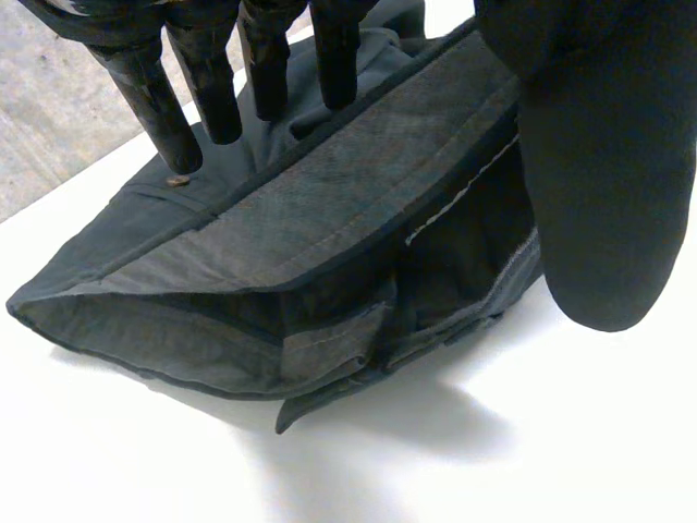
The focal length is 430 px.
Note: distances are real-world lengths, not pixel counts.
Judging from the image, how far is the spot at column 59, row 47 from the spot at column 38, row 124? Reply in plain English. That's roughly 11.9 centimeters.
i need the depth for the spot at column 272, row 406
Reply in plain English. Its depth is about 33.0 centimeters.
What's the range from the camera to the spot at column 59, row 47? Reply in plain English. Close to 62.8 centimeters.
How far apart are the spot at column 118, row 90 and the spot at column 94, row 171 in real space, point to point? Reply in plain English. approx 14.7 centimeters
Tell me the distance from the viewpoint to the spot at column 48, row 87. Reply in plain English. Approximately 62.6 centimeters.
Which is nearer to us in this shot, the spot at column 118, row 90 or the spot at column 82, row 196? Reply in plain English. The spot at column 82, row 196, by the look of it.
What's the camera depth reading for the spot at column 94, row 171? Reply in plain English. Around 65.7 centimeters.
